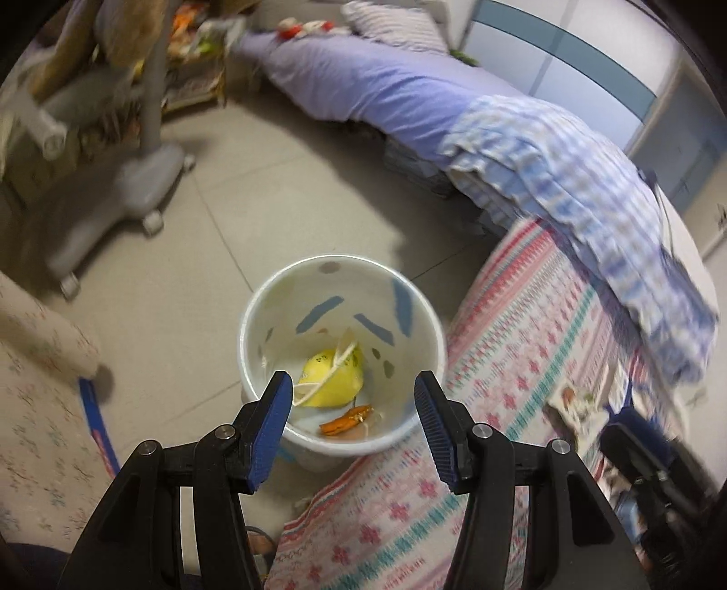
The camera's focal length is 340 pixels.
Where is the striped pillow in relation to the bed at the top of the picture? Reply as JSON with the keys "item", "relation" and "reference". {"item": "striped pillow", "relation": "on", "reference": "bed"}
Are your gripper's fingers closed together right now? No, your gripper's two fingers are spread apart.
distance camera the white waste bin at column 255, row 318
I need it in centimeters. approx. 24.8 cm
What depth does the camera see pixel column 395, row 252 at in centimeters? approx. 75.7 cm
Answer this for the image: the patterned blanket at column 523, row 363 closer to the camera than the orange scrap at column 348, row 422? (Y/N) Y
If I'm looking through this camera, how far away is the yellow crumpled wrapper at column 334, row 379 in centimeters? approx. 36.3 cm
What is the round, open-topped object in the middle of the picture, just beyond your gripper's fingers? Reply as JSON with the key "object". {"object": "white bin"}
